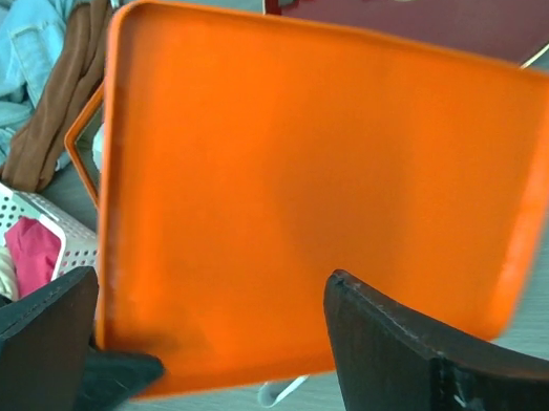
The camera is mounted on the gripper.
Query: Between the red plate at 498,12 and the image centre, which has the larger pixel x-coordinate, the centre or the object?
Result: the object
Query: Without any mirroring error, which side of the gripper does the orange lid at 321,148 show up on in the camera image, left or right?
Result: right
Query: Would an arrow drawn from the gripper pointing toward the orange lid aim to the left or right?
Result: right
